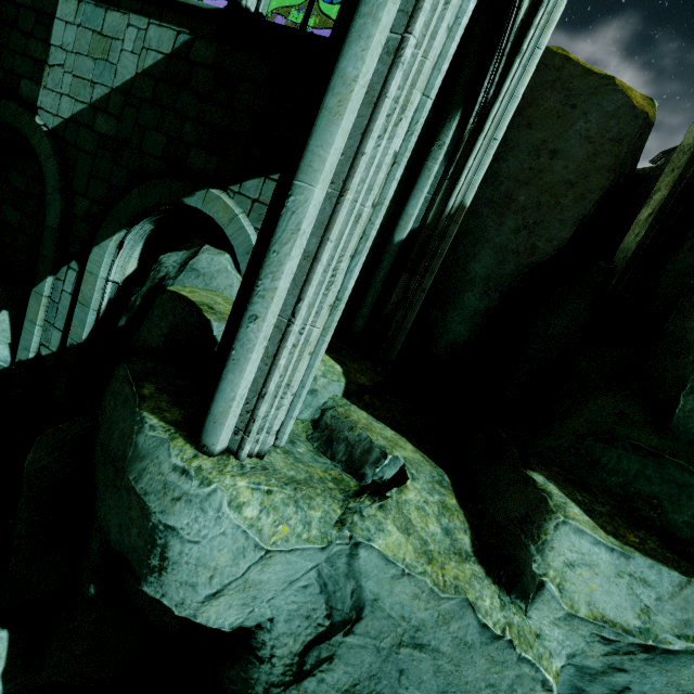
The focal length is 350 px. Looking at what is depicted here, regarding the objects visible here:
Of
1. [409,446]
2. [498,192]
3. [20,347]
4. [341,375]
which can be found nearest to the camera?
[409,446]

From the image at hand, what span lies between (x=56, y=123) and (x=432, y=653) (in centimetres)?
1002

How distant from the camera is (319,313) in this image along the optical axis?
251 cm

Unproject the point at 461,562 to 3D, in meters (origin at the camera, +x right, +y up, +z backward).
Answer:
(0.86, -1.62, -2.62)

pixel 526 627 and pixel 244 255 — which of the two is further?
pixel 244 255

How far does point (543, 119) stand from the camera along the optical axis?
529 cm

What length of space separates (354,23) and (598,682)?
445 centimetres

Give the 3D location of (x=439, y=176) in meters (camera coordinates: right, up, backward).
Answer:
(1.27, 2.33, -4.74)

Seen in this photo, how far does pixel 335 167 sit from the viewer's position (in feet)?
7.29

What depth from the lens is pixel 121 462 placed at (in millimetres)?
2793

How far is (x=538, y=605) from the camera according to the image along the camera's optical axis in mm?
2379

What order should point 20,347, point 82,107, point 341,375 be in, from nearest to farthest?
1. point 341,375
2. point 82,107
3. point 20,347

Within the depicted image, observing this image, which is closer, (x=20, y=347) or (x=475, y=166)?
(x=475, y=166)

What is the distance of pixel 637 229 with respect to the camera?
4508 mm

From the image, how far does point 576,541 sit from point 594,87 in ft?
20.2

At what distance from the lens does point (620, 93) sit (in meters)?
4.92

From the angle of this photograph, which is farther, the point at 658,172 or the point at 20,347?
the point at 20,347

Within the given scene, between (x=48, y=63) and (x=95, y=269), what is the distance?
4.08 m

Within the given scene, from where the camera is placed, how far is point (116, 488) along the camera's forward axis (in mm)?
2867

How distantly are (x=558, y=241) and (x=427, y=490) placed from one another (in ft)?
13.1

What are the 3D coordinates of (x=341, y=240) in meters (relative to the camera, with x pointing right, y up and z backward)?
(-0.04, 0.72, -2.35)

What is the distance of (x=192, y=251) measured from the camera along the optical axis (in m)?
6.20

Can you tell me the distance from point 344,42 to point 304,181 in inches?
31.3
